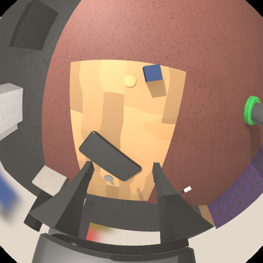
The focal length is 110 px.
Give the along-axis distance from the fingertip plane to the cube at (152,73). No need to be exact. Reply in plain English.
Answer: The gripper's remaining advance to be level with the cube at (152,73) is 4 inches.
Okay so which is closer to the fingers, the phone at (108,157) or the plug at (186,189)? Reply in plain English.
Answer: Of the phone at (108,157) and the plug at (186,189), the manipulator's fingertips sit nearer to the phone.
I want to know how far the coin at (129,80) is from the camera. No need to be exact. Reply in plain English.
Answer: The photo places the coin at (129,80) at a depth of 7 inches.
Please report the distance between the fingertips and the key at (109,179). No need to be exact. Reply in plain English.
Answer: The distance separating the key at (109,179) from the fingertips is 8 inches.
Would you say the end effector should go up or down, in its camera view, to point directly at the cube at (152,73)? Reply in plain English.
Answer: For the fingers to point right at the cube at (152,73), the wrist-cam view says move up.
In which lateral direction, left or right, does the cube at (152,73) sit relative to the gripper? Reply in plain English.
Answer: To center on the cube at (152,73), the arm must translate right.
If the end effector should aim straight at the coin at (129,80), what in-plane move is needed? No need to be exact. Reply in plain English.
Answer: Before approaching the coin at (129,80), the arm must first move 0 inches right and 3 inches up.
